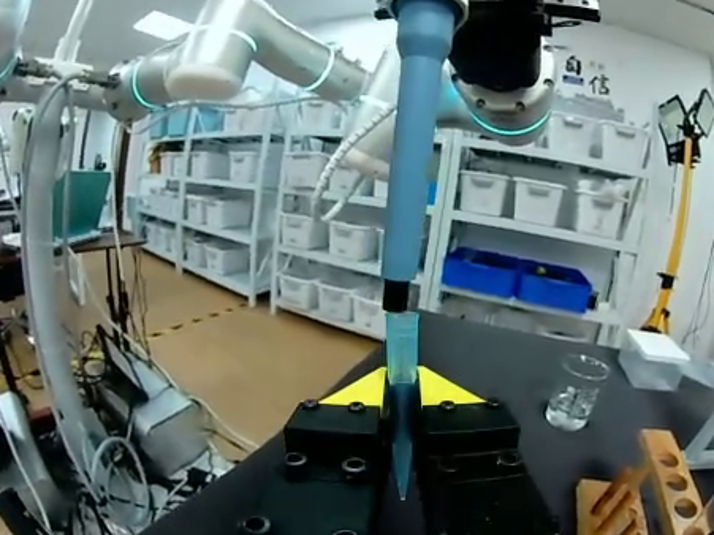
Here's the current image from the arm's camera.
Query: which of pixel (252,195) and pixel (461,326) does the camera see from farther away
Options: pixel (461,326) | pixel (252,195)
Result: pixel (252,195)
Query: Pixel (326,293) is less than 180 centimeters from camera, true?
Options: Yes | No
Result: No
Query: How far back from the lens is pixel (279,75)?
Options: 26 centimeters | 13 centimeters | 54 centimeters | 6 centimeters
Result: 54 centimeters
Query: Estimate how far from the lens pixel (624,263) is.
Options: 326 centimeters | 46 centimeters | 170 centimeters | 88 centimeters
Result: 170 centimeters
